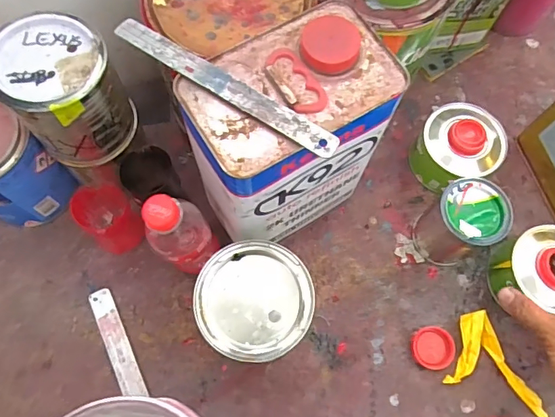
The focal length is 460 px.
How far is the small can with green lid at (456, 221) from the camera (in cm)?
53.5
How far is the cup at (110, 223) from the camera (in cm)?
52.1
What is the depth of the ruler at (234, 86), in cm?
35.6
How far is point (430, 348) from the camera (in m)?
0.519
